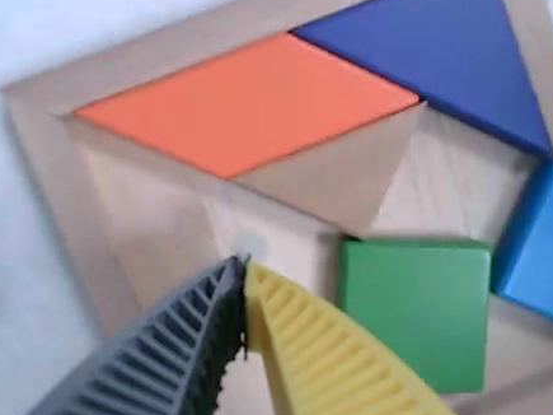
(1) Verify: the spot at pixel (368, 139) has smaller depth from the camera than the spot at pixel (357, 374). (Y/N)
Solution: N.
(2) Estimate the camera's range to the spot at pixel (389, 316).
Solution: 5.3 in.
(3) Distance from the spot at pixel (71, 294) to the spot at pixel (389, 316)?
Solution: 3.0 in.
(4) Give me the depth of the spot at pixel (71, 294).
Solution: 5.5 in.
